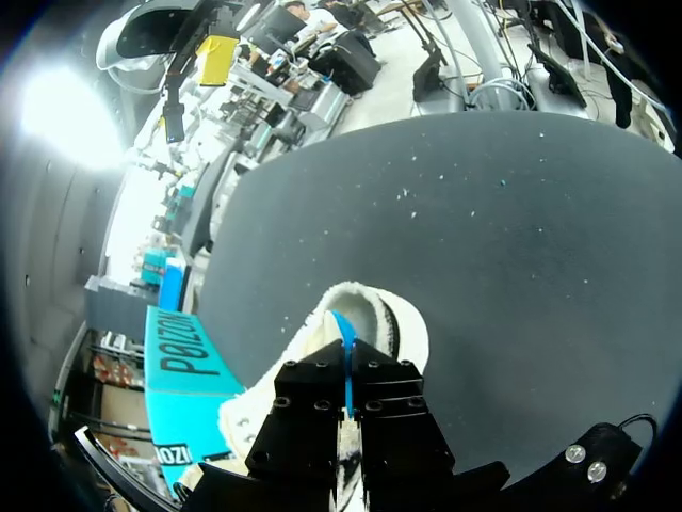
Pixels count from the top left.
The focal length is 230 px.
Which is the closer of the two, pixel (469, 246) or pixel (212, 217)?
Answer: Pixel (469, 246).
What distance separates pixel (450, 140) from the camera? Roughly is fine. Spell it out.
Answer: Seventeen centimetres.
how far away is the thin blue strip at pixel (342, 324) from the camera in this shot
Roughly is fine. Spell it out.
Answer: Twelve centimetres.
Need the farther of pixel (281, 108) and pixel (373, 161) from the camera.
Answer: Pixel (281, 108).
I need the actual distance from the thin blue strip at pixel (342, 324) to pixel (455, 100), not the on-screen one. Roughly is fine. Spell it out.
Answer: Ninety-eight centimetres.
